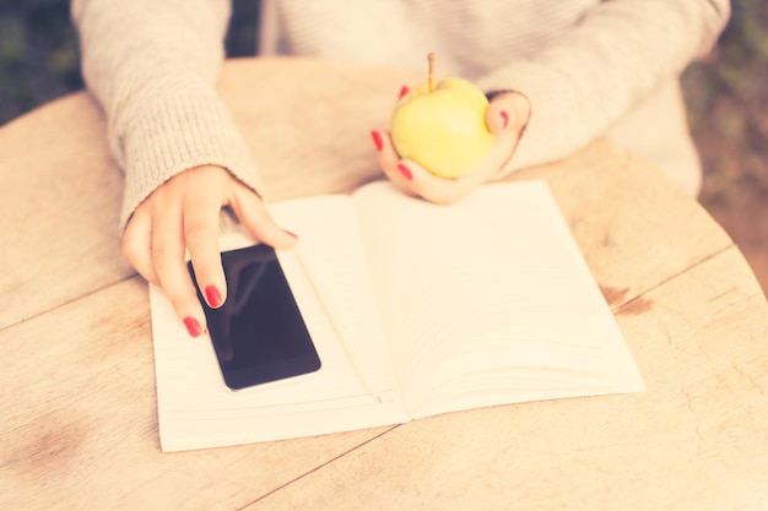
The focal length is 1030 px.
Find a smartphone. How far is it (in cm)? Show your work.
Pixel: (258, 322)
Opposite edges: (239, 249), (272, 380)
Apparent size = √((272 - 239)² + (380 - 249)²) = 135 px
True size ≈ 9.1 cm
Depth = focal length × true size / apparent size = 1030 × 9.1 / 135 = 69.4 cm
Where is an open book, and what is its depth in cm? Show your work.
Pixel: (409, 317)
Opposite edges: (158, 373), (593, 281)
Apparent size = √((593 - 158)² + (373 - 281)²) = 445 px
True size ≈ 29.6 cm
Depth = focal length × true size / apparent size = 1030 × 29.6 / 445 = 68.5 cm
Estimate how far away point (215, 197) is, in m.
0.742
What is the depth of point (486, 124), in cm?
76.6
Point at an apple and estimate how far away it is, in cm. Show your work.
Pixel: (442, 126)
Opposite edges: (418, 87), (470, 170)
Apparent size = √((470 - 418)² + (170 - 87)²) = 98 px
True size ≈ 7.2 cm
Depth = focal length × true size / apparent size = 1030 × 7.2 / 98 = 75.7 cm
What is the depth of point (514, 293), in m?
0.693
